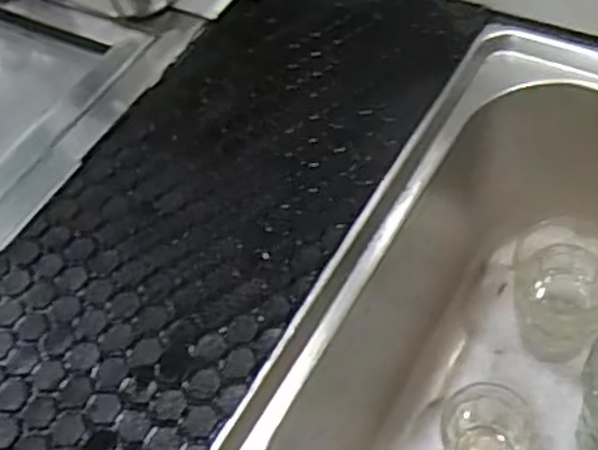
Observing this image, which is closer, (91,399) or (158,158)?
(91,399)

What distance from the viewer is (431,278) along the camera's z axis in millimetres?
655

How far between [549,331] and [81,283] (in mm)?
380

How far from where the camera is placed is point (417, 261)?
0.640 metres

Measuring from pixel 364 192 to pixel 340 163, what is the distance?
0.114 feet

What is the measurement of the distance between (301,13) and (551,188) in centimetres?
27.8

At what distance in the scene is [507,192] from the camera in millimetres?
647

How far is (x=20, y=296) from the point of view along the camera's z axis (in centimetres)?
54.7

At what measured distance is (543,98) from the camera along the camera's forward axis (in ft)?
1.913

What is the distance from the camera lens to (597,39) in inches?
22.48

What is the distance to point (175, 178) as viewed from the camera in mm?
589

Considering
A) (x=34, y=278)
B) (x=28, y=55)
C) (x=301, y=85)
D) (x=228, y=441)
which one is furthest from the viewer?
(x=28, y=55)

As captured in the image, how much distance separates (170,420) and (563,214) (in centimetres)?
40.5

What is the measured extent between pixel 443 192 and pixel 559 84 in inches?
5.20

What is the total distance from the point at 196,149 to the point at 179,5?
0.194m

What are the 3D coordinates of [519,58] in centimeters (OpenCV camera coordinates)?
(18.2, -13.8, 58.9)

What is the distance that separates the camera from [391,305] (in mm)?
635

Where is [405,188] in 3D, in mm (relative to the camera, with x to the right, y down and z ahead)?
(81, -28, 545)

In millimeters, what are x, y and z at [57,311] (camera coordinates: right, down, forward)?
(-163, 59, 533)

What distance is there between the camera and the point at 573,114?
0.595m

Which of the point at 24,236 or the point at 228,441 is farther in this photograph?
the point at 24,236

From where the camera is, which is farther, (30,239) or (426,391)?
(426,391)

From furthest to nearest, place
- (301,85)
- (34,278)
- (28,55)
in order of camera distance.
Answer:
(28,55)
(301,85)
(34,278)
